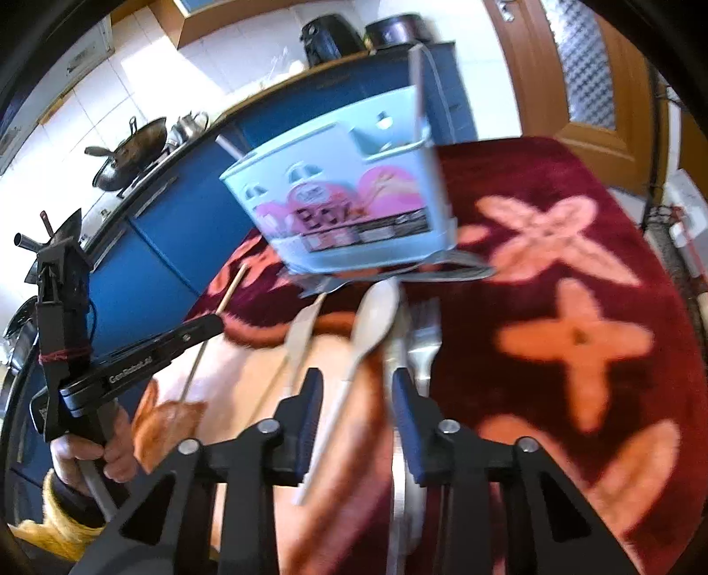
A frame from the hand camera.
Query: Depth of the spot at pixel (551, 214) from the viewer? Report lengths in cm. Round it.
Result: 20 cm
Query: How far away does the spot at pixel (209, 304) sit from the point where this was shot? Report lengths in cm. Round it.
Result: 34 cm
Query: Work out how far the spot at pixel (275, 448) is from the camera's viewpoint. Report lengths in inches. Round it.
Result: 3 in
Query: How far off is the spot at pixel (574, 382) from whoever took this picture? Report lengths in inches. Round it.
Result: 4 in
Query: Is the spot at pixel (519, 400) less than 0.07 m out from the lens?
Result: no
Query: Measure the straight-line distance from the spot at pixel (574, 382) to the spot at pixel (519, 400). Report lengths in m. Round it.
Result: 0.04 m
